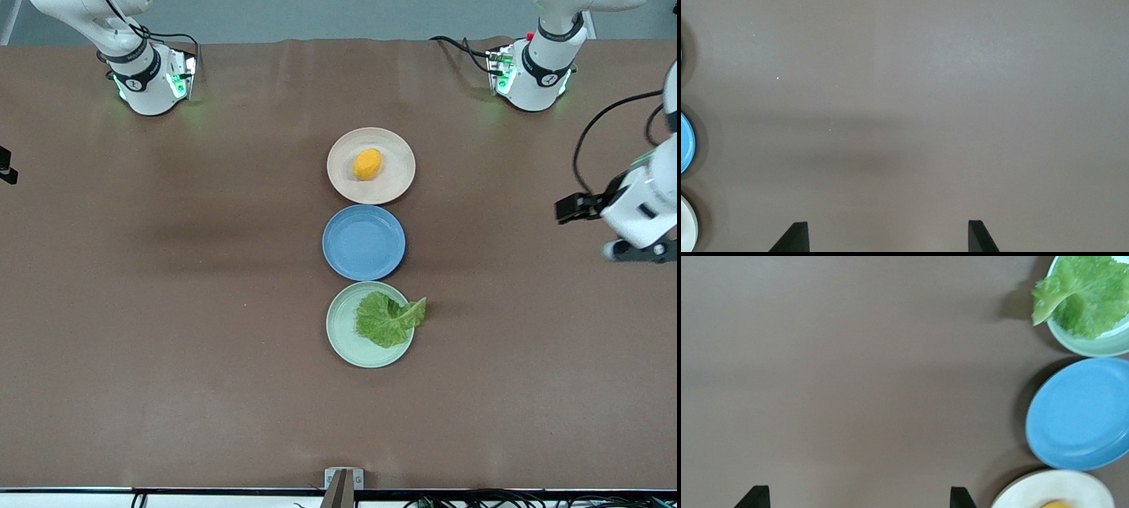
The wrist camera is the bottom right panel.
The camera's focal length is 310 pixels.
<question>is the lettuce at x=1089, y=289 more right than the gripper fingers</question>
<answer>yes</answer>
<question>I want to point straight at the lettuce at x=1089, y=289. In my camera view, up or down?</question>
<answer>up</answer>
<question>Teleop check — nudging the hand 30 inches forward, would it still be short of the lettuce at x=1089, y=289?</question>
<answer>no</answer>
